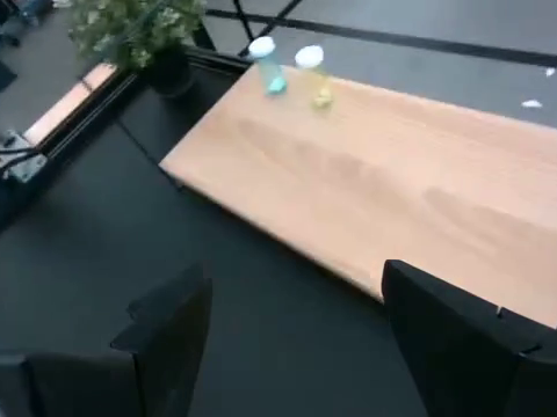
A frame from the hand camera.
Question: In terms of horizontal position, does the gripper sit left of the yellow-green medicine bottle near column 309, row 57? (Y/N)
Answer: Y.

Question: Which 3D move takes the yellow-green medicine bottle near column 309, row 57 to the blue bottle near column 262, row 46, stated as camera left/right, up/down and forward/back distances?
Answer: Left by 46 millimeters, up by 29 millimeters and forward by 43 millimeters.

